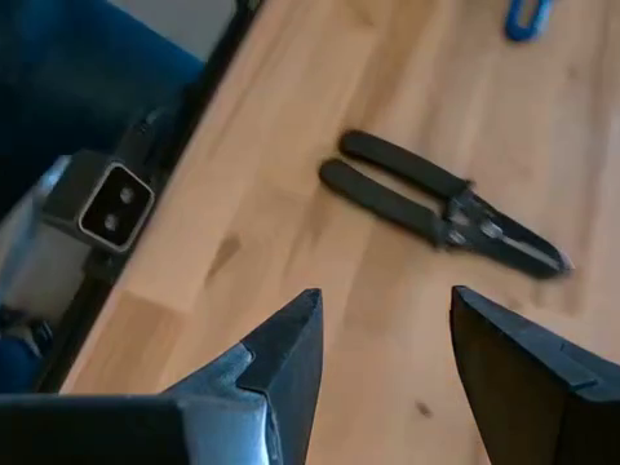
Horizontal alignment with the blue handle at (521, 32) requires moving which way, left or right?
The blue handle at (521, 32)? right.

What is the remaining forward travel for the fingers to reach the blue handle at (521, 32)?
I'd say 24.9 centimetres.

